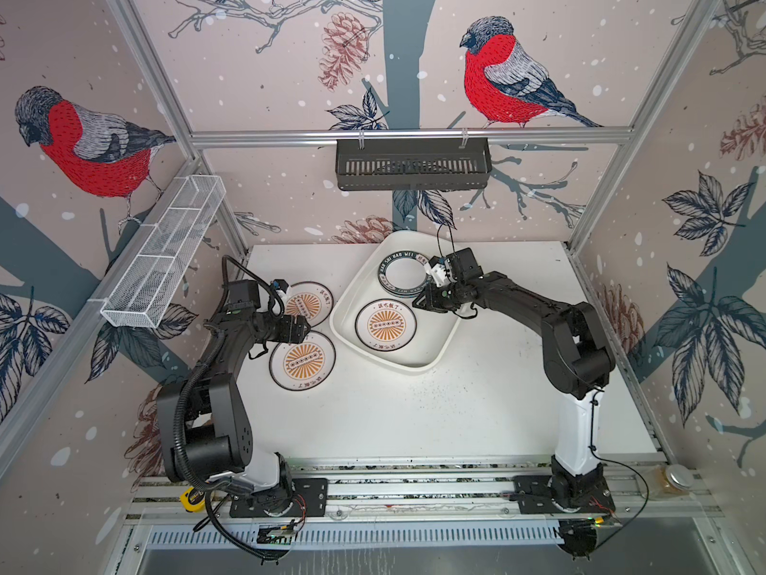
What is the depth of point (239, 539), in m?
0.707
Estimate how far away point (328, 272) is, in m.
1.164
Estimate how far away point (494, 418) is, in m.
0.861
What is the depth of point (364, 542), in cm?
70.5
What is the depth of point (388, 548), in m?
0.691
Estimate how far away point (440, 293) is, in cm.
87.4
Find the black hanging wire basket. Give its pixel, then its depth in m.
(382, 167), 1.069 m
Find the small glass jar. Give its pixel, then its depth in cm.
(672, 480), 67.3 cm
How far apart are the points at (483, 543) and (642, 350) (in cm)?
64.2
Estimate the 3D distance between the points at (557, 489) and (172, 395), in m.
0.693
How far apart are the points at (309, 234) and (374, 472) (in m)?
0.785
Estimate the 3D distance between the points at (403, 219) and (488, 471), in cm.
78.3
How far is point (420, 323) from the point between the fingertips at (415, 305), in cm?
8.1
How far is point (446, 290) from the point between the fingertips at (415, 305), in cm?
13.4
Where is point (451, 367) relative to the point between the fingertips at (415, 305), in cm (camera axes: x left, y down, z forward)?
-9.6, 16.7, -1.9
